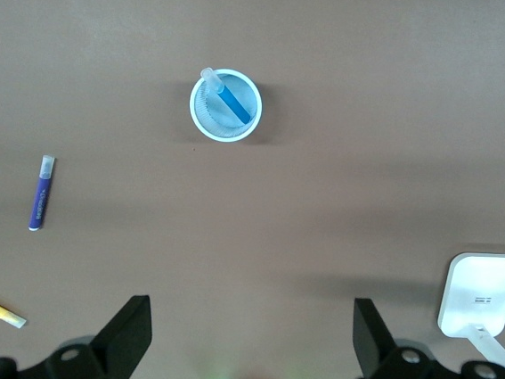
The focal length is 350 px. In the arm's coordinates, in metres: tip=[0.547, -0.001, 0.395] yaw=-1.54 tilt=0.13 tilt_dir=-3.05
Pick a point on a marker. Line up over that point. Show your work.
Marker: pixel (233, 104)
Spot straight below the gripper: (266, 156)
Gap right in the image ≈ -0.043 m
Gap up in the image ≈ 0.082 m
Image right, in the arm's axes = (cos(yaw), sin(yaw)) = (cos(-1.54), sin(-1.54)) = (0.031, -1.000)
Image up, in the arm's axes = (-sin(yaw), cos(yaw)) = (1.000, 0.031)
Move = gap right × image right + gap up × image up = -0.043 × (0.031, -1.000) + 0.082 × (1.000, 0.031) = (0.081, 0.046) m
Target = tip + move = (0.547, -0.001) + (0.081, 0.046) = (0.628, 0.045) m
Distance to move = √(0.081² + 0.046²) = 0.093 m
Lined up before moving (within 0.02 m)? 0.093 ≥ 0.02, so no
